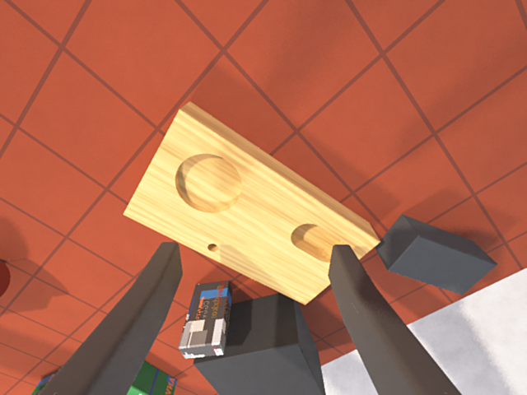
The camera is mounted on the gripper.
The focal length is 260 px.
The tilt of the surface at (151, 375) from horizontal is 90 degrees.
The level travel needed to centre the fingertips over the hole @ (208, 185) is 3.9 cm.
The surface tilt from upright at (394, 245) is 0 degrees.
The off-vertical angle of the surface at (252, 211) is 90 degrees.
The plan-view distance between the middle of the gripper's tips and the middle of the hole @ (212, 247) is 3.3 cm.
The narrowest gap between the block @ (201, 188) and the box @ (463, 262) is 1.6 cm.
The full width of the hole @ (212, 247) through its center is 0.7 cm.
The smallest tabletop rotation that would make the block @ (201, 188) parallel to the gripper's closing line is 34 degrees.
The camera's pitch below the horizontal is 60 degrees.
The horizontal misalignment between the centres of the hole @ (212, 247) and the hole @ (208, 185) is 4.5 cm.
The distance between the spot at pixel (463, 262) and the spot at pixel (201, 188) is 17.3 cm.
